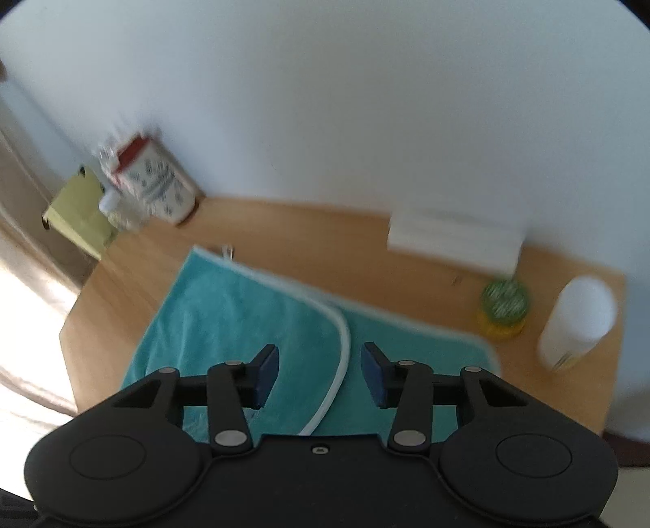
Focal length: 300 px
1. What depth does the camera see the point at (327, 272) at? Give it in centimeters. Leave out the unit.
30.9
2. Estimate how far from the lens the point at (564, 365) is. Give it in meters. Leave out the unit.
0.156
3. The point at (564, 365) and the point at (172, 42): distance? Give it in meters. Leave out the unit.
0.470
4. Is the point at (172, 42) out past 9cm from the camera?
Yes
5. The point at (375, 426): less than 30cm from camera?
Yes
